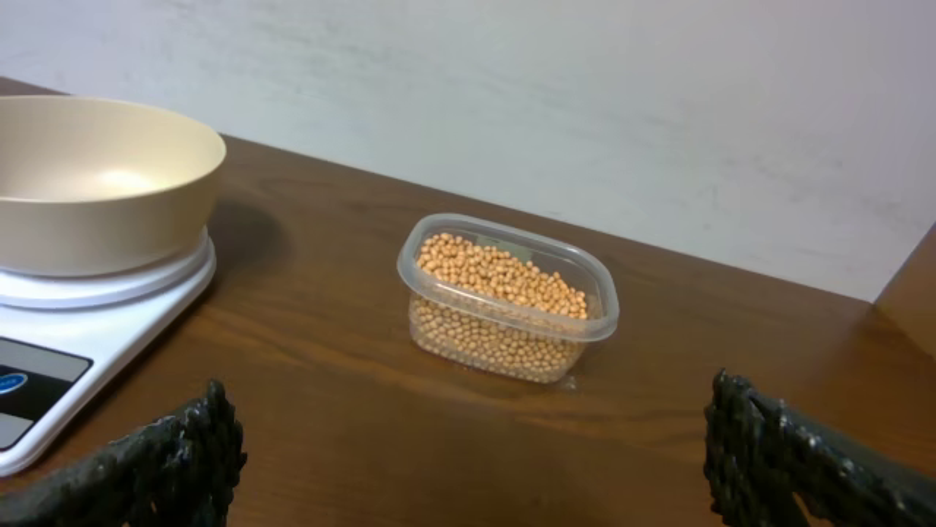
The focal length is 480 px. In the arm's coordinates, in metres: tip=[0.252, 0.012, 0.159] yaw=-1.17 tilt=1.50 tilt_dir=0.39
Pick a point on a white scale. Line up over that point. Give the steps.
White scale: pixel (79, 322)
Spot straight below the gripper: below the picture
Gap right in the picture ~ -0.204 m
Gap up in the picture ~ 0.158 m
Picture right, in the arm's axes = (cos(yaw), sin(yaw)) = (cos(-1.17), sin(-1.17)) = (0.390, -0.921)
Picture up, in the arm's axes = (-sin(yaw), cos(yaw)) = (0.921, 0.390)
Move = gap right * picture right + gap up * picture up = -0.204 * (0.390, -0.921) + 0.158 * (0.921, 0.390) = (0.066, 0.250) m
Target = tip + move = (0.252, 0.012) + (0.066, 0.250) = (0.318, 0.262) m
Distance to move = sqrt(0.066**2 + 0.250**2) = 0.259 m
Already lined up (within 0.02 m)? 0.259 >= 0.02, so no
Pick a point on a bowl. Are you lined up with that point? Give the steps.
Bowl: pixel (108, 161)
Spot straight below the gripper: below the picture
Gap right in the picture ~ -0.261 m
Gap up in the picture ~ 0.283 m
Picture right, in the arm's axes = (cos(yaw), sin(yaw)) = (cos(-1.17), sin(-1.17)) = (0.390, -0.921)
Picture up, in the arm's axes = (-sin(yaw), cos(yaw)) = (0.921, 0.390)
Move = gap right * picture right + gap up * picture up = -0.261 * (0.390, -0.921) + 0.283 * (0.921, 0.390) = (0.159, 0.351) m
Target = tip + move = (0.252, 0.012) + (0.159, 0.351) = (0.411, 0.363) m
Distance to move = sqrt(0.159**2 + 0.351**2) = 0.385 m
Lined up (within 0.02 m)? 0.385 >= 0.02, so no
